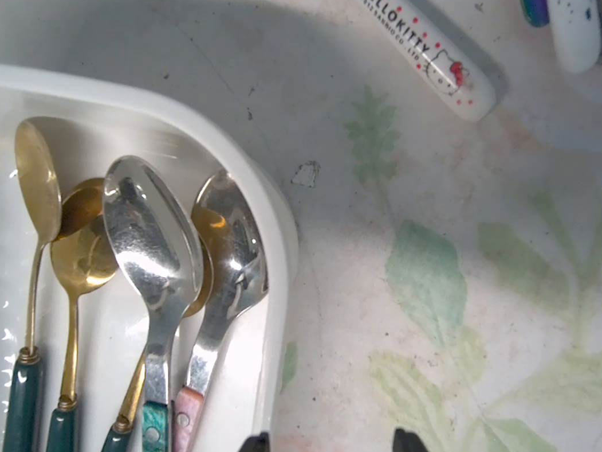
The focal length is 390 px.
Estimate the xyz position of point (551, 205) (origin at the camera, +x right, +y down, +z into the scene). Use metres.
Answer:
(0.100, -0.008, 0.149)

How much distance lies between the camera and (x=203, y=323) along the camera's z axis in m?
0.17

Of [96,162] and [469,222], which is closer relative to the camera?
[469,222]

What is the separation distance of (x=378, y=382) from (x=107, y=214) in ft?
0.42

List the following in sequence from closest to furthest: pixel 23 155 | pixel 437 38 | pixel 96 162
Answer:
pixel 437 38 → pixel 23 155 → pixel 96 162

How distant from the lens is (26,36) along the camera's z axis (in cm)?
17.9

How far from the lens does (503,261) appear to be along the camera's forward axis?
0.15 metres

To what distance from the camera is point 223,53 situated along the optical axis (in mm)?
164

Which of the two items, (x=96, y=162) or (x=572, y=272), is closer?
(x=572, y=272)

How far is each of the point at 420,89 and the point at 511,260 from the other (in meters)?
0.07

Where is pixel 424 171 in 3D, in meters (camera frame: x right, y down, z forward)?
(0.051, -0.021, 0.156)

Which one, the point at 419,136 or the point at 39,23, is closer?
the point at 419,136

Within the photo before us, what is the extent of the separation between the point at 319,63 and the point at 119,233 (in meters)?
0.10

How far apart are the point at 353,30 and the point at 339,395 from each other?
14.7 cm

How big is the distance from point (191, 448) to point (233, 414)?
2.6 centimetres

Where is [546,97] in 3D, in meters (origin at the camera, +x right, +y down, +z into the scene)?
(0.095, -0.046, 0.144)

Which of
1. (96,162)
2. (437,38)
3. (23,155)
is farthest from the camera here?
(96,162)

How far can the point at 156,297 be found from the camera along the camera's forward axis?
156 mm

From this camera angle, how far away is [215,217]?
0.16 metres

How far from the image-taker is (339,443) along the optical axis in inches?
7.07

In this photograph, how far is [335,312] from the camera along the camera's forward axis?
17.1 centimetres

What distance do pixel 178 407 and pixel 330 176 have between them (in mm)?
120

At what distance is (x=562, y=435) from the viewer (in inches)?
6.35
